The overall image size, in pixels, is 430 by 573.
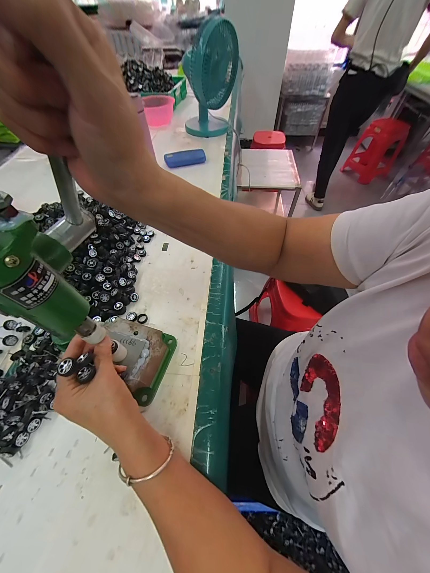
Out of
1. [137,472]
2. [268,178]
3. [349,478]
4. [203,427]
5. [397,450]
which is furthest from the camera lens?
[268,178]

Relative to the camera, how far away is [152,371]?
0.324 meters

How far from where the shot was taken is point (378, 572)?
0.455 feet

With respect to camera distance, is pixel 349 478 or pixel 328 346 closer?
pixel 349 478

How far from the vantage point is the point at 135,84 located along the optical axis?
1052mm

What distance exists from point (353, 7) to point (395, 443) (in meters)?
2.458

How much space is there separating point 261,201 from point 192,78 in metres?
1.094

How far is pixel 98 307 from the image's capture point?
0.397 m

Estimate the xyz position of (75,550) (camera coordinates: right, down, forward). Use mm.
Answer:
(-164, 310, 239)

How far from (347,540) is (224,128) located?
118.8 centimetres

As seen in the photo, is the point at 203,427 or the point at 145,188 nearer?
the point at 145,188

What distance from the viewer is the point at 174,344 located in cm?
37.3

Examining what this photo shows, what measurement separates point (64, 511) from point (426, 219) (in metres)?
0.510

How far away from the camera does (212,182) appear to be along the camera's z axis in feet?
2.514

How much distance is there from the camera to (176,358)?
1.192 ft

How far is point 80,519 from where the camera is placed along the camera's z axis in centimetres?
25.4

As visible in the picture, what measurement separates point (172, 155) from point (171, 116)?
46.3 cm

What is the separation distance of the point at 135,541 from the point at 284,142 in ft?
7.523

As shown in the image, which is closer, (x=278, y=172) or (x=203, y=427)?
(x=203, y=427)

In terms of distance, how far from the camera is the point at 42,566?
9.14 inches

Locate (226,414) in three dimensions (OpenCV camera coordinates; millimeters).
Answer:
(18, 205, 326)

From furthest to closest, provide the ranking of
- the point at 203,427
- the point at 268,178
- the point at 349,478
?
the point at 268,178 → the point at 203,427 → the point at 349,478

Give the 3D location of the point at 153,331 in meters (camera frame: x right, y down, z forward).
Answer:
(-0.108, 0.079, 0.361)
